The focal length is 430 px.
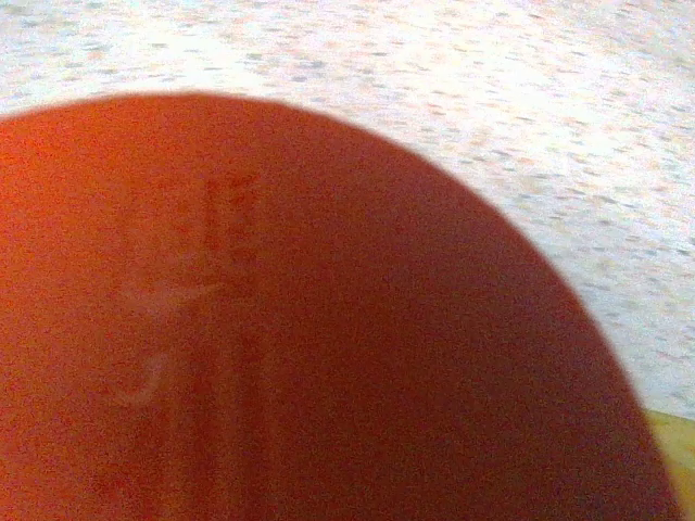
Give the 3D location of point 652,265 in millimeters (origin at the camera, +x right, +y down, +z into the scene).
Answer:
(115, 0, 160)

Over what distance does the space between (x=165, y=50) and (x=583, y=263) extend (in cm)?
18.6

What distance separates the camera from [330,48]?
0.187m

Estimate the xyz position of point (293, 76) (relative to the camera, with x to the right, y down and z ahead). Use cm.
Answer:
(-2.3, -7.9, 17.7)

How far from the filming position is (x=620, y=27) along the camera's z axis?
0.221m

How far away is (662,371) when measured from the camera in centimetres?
14.2

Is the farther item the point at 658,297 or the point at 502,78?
the point at 502,78

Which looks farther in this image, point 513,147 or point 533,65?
point 533,65

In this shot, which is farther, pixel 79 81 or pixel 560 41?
pixel 560 41

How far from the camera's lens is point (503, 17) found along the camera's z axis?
212 millimetres

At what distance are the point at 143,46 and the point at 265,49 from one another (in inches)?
1.95

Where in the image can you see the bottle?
(283, 325)

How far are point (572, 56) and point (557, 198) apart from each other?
0.089 m

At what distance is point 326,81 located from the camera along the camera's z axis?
17.8 centimetres

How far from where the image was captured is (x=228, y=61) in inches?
6.94

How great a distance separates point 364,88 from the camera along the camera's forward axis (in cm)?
17.9

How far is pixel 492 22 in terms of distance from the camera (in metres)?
0.209

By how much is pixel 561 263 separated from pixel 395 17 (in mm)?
138
